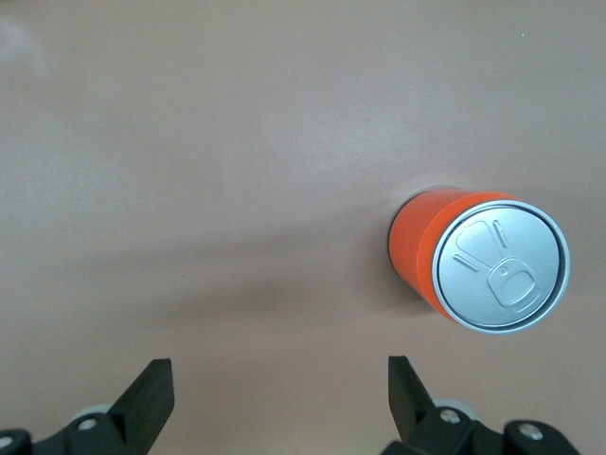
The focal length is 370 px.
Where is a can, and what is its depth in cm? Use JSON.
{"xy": [485, 256], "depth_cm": 43.7}
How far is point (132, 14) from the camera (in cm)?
59.1
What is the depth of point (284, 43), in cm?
59.5
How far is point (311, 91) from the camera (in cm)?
60.5
